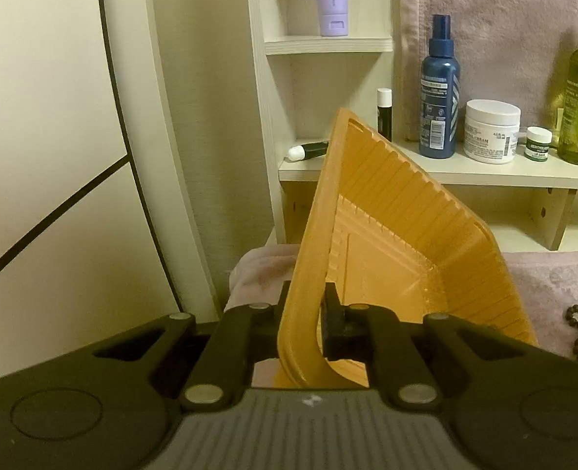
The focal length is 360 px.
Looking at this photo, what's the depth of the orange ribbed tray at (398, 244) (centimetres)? About 33.3 cm.
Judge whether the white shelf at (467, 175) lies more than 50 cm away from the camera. No.
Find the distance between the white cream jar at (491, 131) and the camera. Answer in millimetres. Approximately 315 mm.
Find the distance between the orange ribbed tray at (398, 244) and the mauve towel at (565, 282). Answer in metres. Roughly 0.195 m.
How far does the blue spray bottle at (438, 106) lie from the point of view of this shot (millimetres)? Looks like 323 mm.
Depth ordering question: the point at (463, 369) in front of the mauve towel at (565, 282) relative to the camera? Yes.
